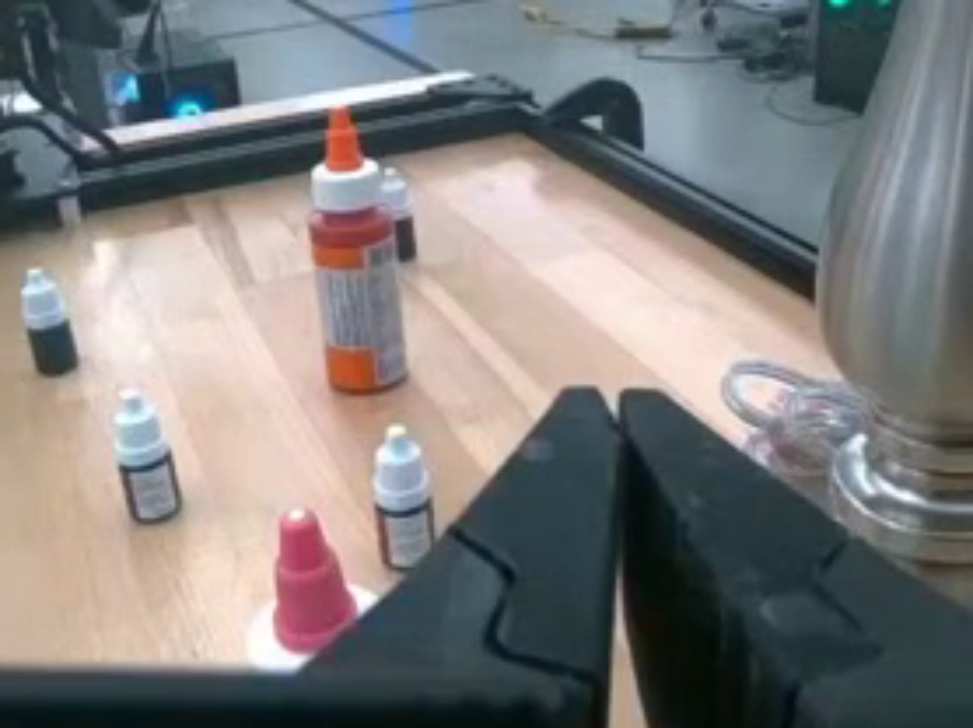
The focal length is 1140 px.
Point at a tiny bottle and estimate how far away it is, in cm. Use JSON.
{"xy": [141, 453], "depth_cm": 40.1}
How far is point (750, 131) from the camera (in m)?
3.098
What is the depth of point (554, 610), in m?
0.065
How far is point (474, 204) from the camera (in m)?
0.684
